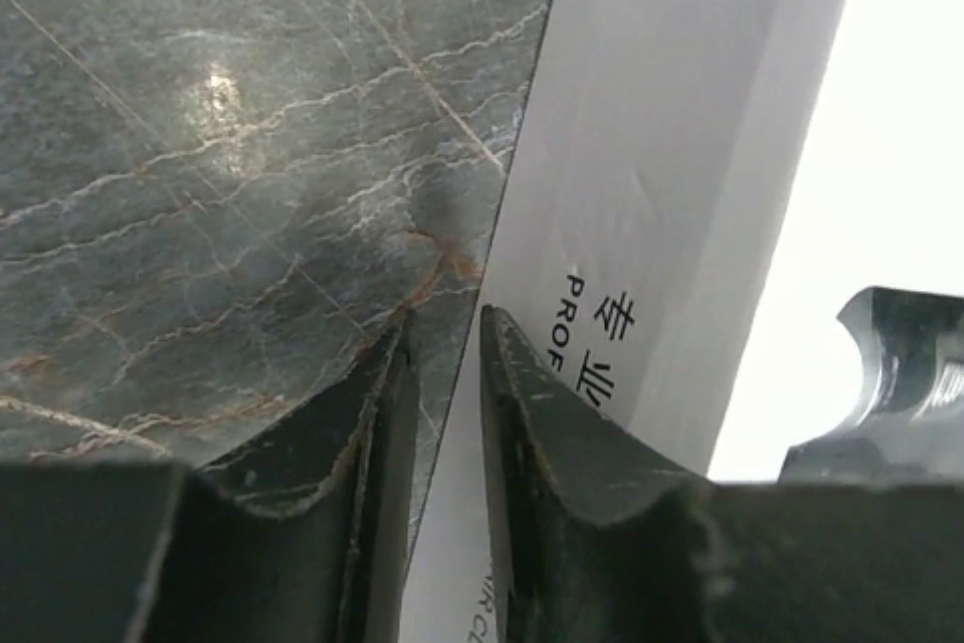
Operator: Estimate how much forward motion is left before the fingertips come level with the box at x=816, y=27. Use cm.
Robot: 0.8 cm.
Operator: What's the horizontal offset of the box at x=816, y=27 from the tool tip in this view? Use cm.
Robot: Right by 5.1 cm.
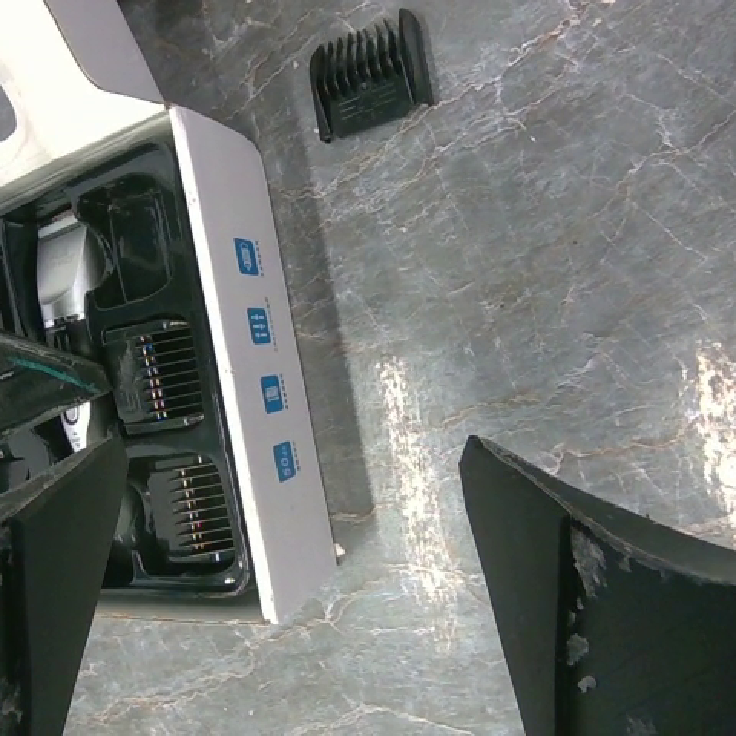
Operator: Estimate how much forward motion is left before the fingertips come level with the small black plastic comb guard at x=370, y=75. Use cm.
Robot: 16.9 cm.
Operator: What's the horizontal offset of the small black plastic comb guard at x=370, y=75 from the tool tip in this view? Use cm.
Robot: Right by 3.2 cm.
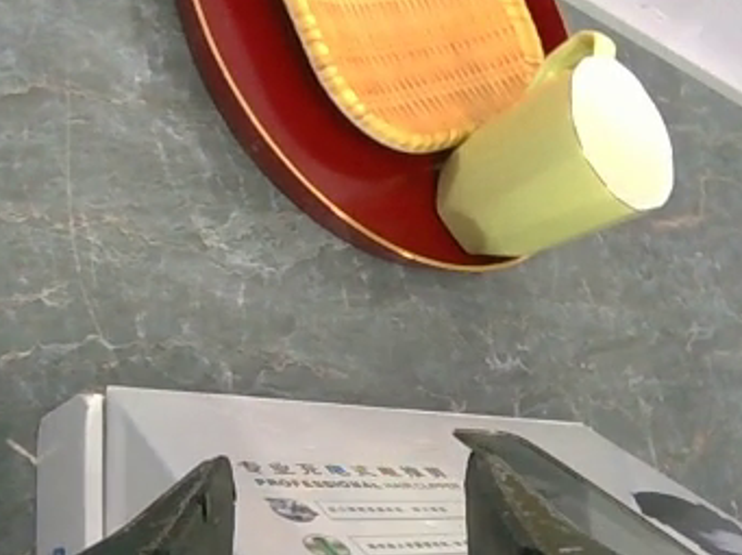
Operator: Estimate how much forward motion is left before the fingertips come level with the red round dish at x=368, y=192. Use cm.
Robot: 28.9 cm.
Operator: What's the horizontal offset of the red round dish at x=368, y=192 from the tool tip in this view? Use cm.
Robot: Right by 0.8 cm.
